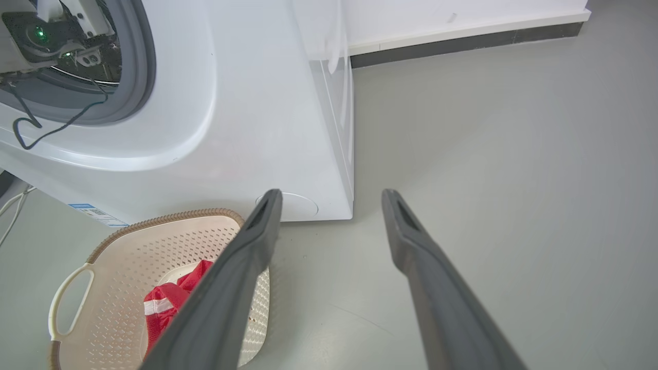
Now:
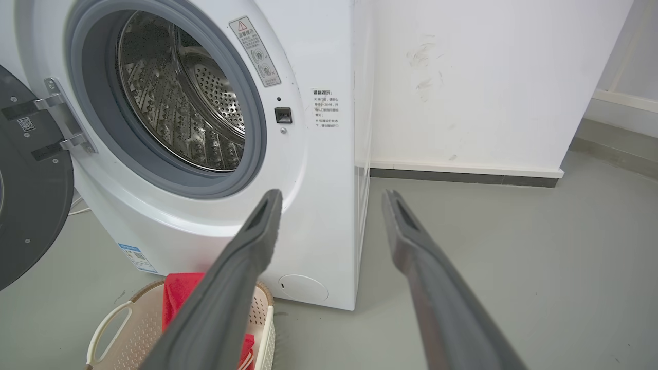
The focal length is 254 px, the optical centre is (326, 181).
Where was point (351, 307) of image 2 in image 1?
[349, 216]
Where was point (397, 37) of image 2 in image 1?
out of view
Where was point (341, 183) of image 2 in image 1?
[278, 29]
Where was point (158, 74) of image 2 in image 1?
out of view
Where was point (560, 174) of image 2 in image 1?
[586, 16]
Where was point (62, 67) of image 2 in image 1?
out of view
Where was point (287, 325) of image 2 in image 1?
[281, 249]
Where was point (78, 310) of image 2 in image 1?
[63, 280]
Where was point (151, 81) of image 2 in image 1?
out of view
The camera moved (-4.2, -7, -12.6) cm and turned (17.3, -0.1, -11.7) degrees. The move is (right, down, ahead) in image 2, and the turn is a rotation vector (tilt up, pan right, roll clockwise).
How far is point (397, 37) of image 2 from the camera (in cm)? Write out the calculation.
Same point in image 1: out of view, so can't triangulate
Depth ≈ 76.7 cm
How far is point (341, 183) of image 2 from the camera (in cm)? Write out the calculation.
Same point in image 1: (278, 29)
Lens distortion: small
Without the rotation = (278, 29) rotated by (-17.3, 0.1, 11.7) degrees = (305, 114)
Parallax in y = 114 - 183 = -69 px
Pixels from centre = 114 - 181 = -67 px
Depth = (focal length · move down - pixels from centre · move ahead) / parallax = (254 · (-7) - (-67) · (-12.6)) / (-69) = (-1778 - 844.2) / (-69) = -2622.2 / (-69) = 38.0 cm
